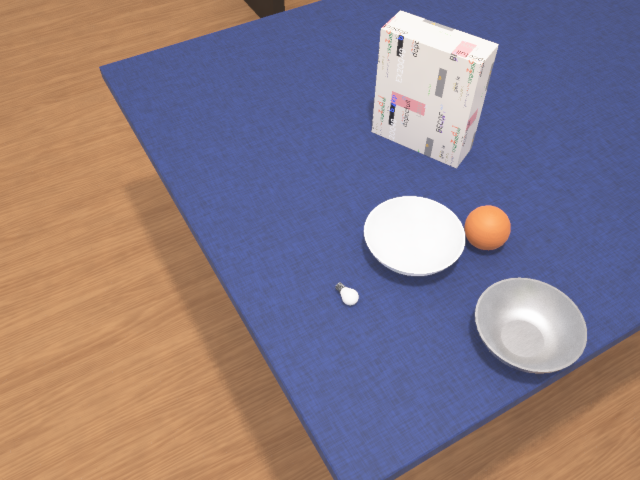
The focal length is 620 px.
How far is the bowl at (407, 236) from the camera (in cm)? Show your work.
Real size ≈ 14.5 cm
Edges: (365, 236), (464, 236)
Size in the image = 464 - 365 = 99 px
Distance = focal length * real size / size in the image = 620 * 14.5 / 99 = 90.8 cm
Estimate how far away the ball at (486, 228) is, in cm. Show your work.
Real size ≈ 6.4 cm
Edges: (465, 228), (510, 228)
Size in the image = 510 - 465 = 45 px
Distance = focal length * real size / size in the image = 620 * 6.4 / 45 = 88.2 cm
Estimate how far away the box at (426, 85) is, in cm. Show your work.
Real size ≈ 21.2 cm
Edges: (407, 146), (446, 26)
Size in the image = sqrt((446 - 407)^2 + (146 - 26)^2) = 126 px
Distance = focal length * real size / size in the image = 620 * 21.2 / 126 = 104.3 cm
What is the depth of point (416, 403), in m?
0.78
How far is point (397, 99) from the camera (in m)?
1.02
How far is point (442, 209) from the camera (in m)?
0.94
